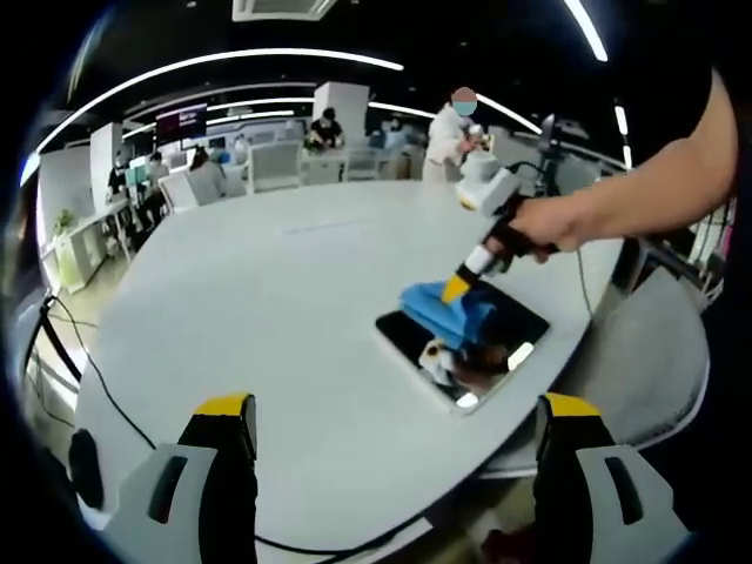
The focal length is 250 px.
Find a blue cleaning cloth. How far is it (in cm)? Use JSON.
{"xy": [455, 322], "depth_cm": 30.0}
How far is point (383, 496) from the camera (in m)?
0.14
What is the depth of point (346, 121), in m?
3.55
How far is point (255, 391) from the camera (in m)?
0.21
